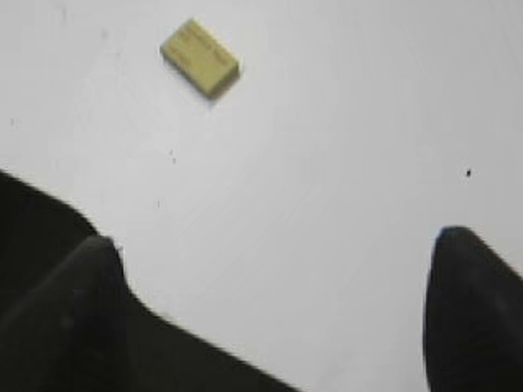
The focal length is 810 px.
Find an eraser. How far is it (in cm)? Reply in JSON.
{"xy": [199, 58], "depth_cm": 36.8}
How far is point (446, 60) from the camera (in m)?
0.38
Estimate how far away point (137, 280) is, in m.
0.35
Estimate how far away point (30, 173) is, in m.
0.36
